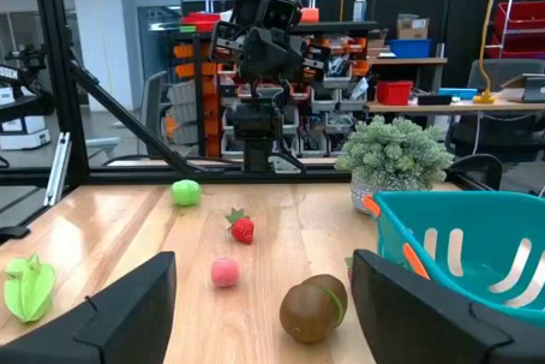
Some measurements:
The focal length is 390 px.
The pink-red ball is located 303 mm from the end effector's fingertips.
